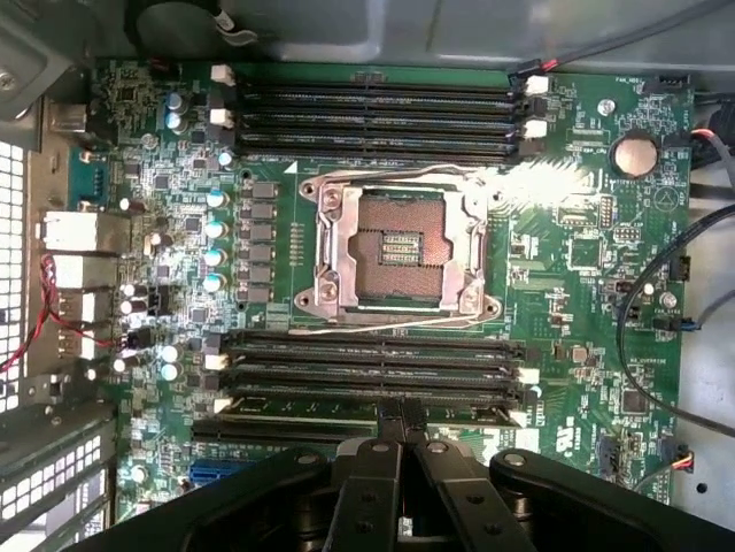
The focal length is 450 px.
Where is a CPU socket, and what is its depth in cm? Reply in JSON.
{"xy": [402, 235], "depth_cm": 22.3}
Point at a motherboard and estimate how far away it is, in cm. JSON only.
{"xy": [358, 236], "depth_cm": 22.3}
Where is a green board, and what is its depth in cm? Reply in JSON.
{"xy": [578, 229], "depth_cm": 22.3}
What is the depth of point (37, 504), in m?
0.178
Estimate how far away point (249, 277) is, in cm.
22.1
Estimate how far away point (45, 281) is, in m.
0.201
